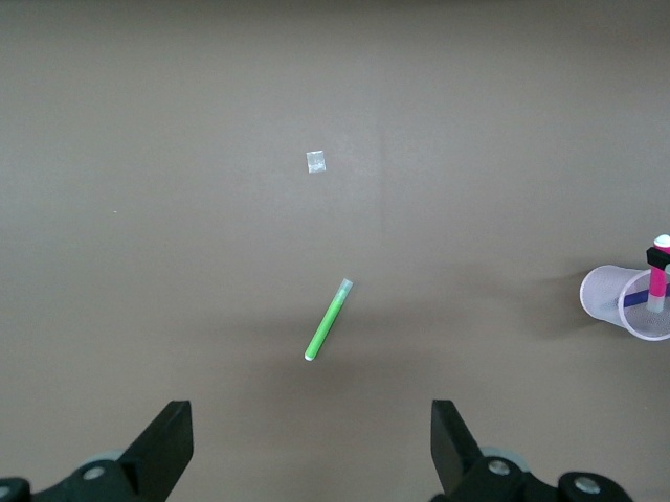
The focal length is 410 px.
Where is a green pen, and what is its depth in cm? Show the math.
Pixel: (321, 332)
Edges: (307, 360), (349, 280)
Size in the image = sqrt((349 - 307)^2 + (360 - 280)^2) = 90 px
Actual size: about 13.0 cm
Distance = focal length * actual size / size in the image = 410 * 13.0 / 90 = 59.2 cm
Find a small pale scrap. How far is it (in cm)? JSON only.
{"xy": [315, 157], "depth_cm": 57.1}
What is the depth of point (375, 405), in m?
0.602
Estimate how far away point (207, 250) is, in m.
0.586
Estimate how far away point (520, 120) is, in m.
0.561
